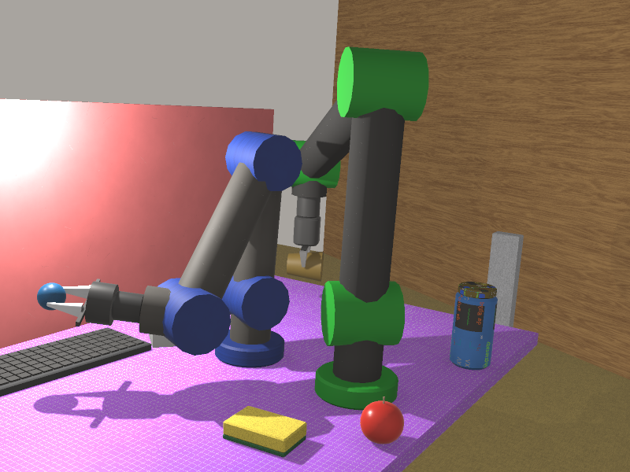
the jar located at [473, 325] distance from lens = 1.294 meters.
camera-to-sponge located at [264, 431] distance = 0.967 meters.
the ball located at [50, 295] observed depth = 1.079 meters.
proximity winner pixel [142, 359] vs pixel [193, 189] = Pixel [142, 359].
pixel [187, 461]-to-pixel [398, 319] depth gap = 0.182 meters.
the cup located at [309, 268] range from camera = 1.610 meters.
pixel [219, 389] z distance from camera = 1.159 meters.
